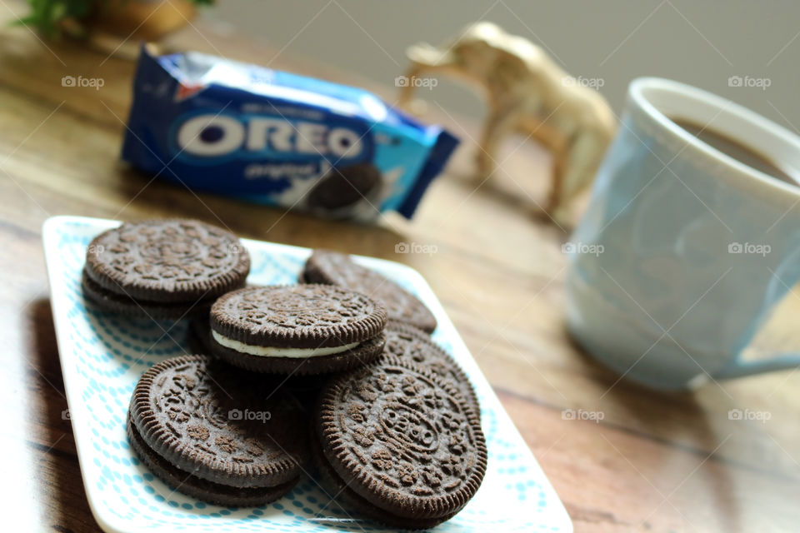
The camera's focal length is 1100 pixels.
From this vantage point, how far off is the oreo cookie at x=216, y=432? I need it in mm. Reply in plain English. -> The oreo cookie at x=216, y=432 is at a depth of 268 millimeters.
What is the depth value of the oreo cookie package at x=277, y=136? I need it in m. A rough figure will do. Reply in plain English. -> The oreo cookie package at x=277, y=136 has a depth from the camera of 0.38 meters.
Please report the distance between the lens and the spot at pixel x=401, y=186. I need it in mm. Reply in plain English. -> From the lens, the spot at pixel x=401, y=186 is about 394 millimeters away.
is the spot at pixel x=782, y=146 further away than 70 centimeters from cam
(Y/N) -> N.
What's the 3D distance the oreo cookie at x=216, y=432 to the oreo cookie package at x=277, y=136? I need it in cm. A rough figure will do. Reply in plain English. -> The real-world distance between the oreo cookie at x=216, y=432 and the oreo cookie package at x=277, y=136 is approximately 14 centimeters.
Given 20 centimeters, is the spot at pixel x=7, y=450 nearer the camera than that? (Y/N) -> N.
